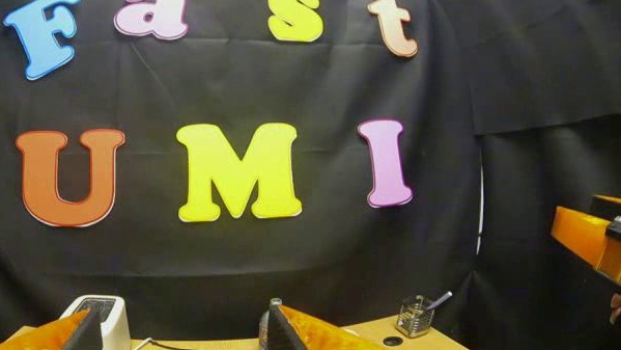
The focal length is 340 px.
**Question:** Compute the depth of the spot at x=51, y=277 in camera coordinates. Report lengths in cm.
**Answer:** approximately 62.8 cm

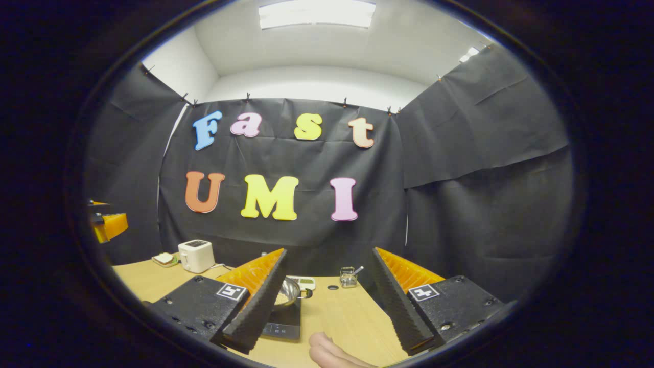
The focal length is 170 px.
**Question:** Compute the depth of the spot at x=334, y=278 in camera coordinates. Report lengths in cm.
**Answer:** approximately 76.5 cm

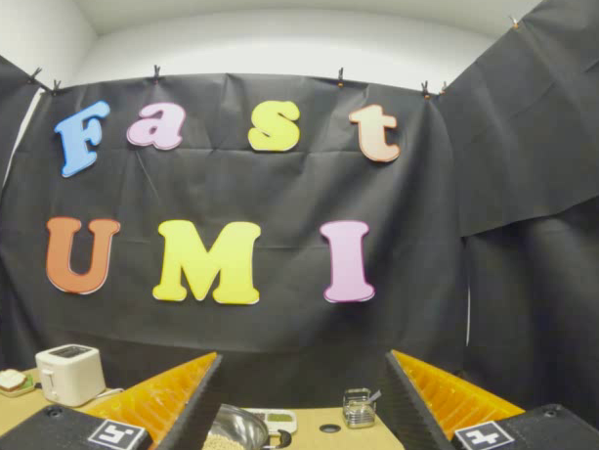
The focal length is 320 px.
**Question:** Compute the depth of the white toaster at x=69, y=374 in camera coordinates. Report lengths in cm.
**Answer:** approximately 55.8 cm

